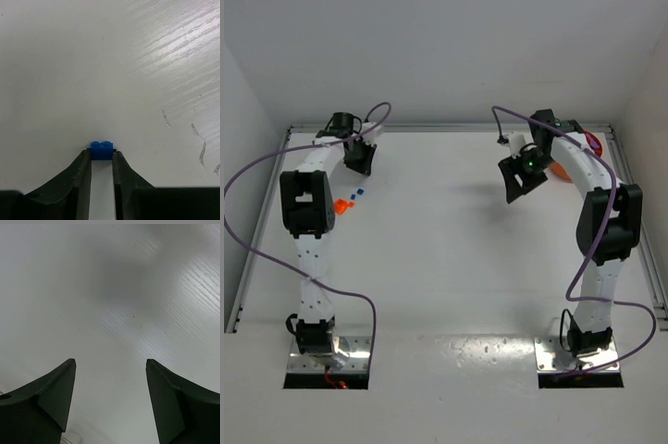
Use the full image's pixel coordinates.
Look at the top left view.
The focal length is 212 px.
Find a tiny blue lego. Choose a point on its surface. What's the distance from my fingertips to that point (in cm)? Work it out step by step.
Where the fingertips would meet: at (102, 155), depth ~ 14.9 cm
Tiny blue lego: at (101, 149), depth ~ 14.4 cm
Ahead = object depth - fingertip depth = 14.4 - 14.9 = -0.5 cm
Right of the fingertips ~ 0.0 cm
Down from the fingertips ~ -0.5 cm
Total distance = sqrt(ahead**2 + right**2 + down**2) = sqrt((-0.5)**2 + 0.0**2 + (-0.5)**2) = 0.7 cm
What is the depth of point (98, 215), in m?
0.168
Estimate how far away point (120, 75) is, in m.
0.133
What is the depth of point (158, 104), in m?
0.140
